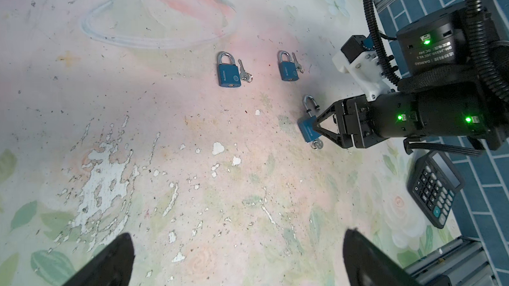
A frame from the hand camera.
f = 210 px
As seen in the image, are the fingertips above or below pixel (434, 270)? The fingertips appear above pixel (434, 270) in the image.
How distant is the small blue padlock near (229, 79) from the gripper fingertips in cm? 29.4 cm in a straight line.
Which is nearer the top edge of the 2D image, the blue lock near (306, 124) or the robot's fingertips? The blue lock near (306, 124) is closer to the top edge than the robot's fingertips.
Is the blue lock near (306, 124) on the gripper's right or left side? It's right for the blue lock near (306, 124).
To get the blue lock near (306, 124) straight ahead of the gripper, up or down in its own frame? Move the gripper down.
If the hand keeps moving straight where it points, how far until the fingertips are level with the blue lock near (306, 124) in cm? About 29.3 cm along the axis.
